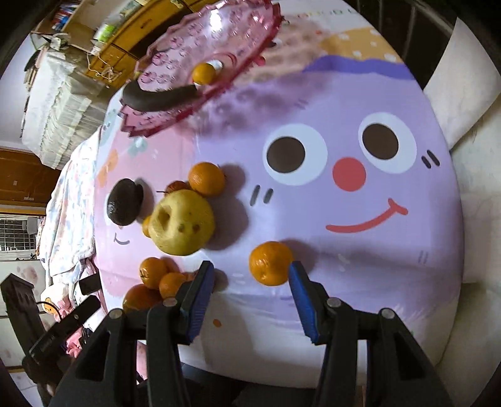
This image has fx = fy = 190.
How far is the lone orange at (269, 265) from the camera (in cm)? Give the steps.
Physical span ≈ 4.0 cm
Endpoints: (264, 284), (276, 241)
Span in pixels = sqrt((276 - 264)^2 + (284 - 241)^2) = 45 px
Distance from the camera = focal length * physical span / span in pixels = 190 * 4.0 / 45 = 16.9 cm
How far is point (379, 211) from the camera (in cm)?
14.8
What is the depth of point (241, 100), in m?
0.208
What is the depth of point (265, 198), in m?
0.192
